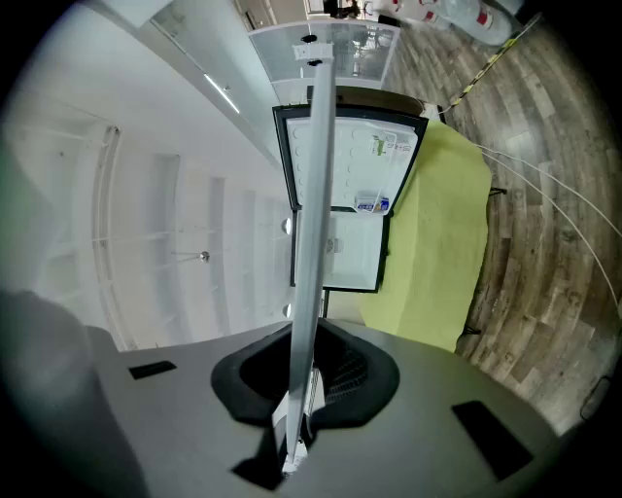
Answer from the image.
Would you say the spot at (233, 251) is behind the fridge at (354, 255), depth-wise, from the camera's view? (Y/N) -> Y
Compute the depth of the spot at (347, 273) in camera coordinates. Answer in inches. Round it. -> About 35 inches from the camera.
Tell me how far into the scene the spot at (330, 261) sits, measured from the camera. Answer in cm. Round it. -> I'd estimate 91 centimeters.
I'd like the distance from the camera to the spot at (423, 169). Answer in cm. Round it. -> I'd estimate 41 centimeters.
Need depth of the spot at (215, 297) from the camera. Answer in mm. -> That's 2865 millimeters.
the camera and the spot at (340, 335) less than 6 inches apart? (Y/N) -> Y
